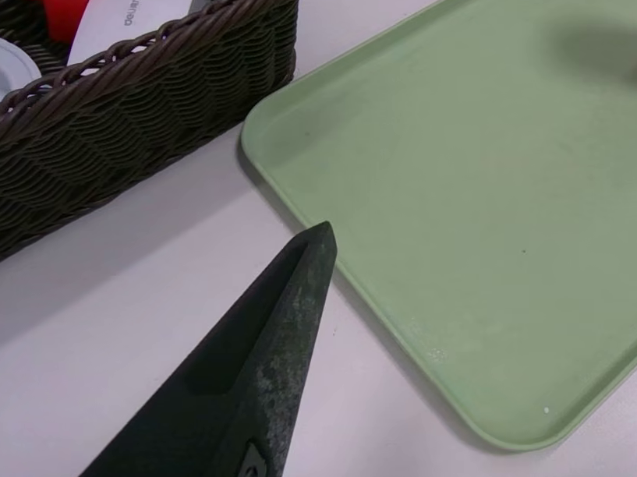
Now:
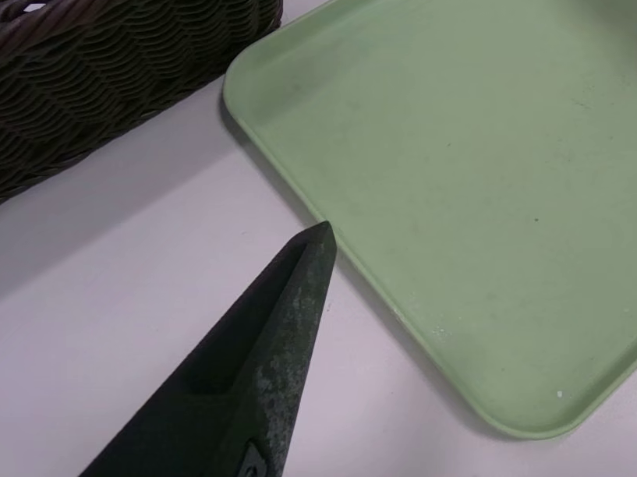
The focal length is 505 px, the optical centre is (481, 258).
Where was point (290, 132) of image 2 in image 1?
[300, 174]
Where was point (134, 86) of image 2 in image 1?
[163, 134]
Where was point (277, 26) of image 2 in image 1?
[290, 79]
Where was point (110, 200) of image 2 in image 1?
[136, 235]
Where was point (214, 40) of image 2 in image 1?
[235, 94]
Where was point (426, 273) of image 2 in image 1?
[422, 298]
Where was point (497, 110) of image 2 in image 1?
[487, 152]
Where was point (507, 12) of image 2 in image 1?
[497, 66]
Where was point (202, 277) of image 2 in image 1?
[217, 304]
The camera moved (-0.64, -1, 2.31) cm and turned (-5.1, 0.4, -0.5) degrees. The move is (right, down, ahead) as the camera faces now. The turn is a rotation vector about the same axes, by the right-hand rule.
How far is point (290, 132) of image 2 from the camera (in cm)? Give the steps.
Same point in image 1: (300, 174)
Lens distortion: small
With the camera's turn undone = (300, 174) rotated by (5.1, -0.4, 0.5) degrees = (293, 125)
Shift in y = 125 - 132 = -7 px, too small to triangulate
Depth ≈ 27.8 cm
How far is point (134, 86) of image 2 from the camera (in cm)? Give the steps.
Same point in image 1: (163, 134)
Lens distortion: small
With the camera's turn undone = (163, 134) rotated by (5.1, -0.4, 0.5) degrees = (151, 82)
Shift in x = 151 - 134 = 17 px
Pixels from centre = 151 - 481 = -330 px
Depth = (focal length × move right - pixels from centre × move ahead) / shift = (505 × (-0.64) - (-330) × 2.31) / 17 = (-323.2 - (-762.3)) / 17 = 439.1 / 17 = 25.8 cm
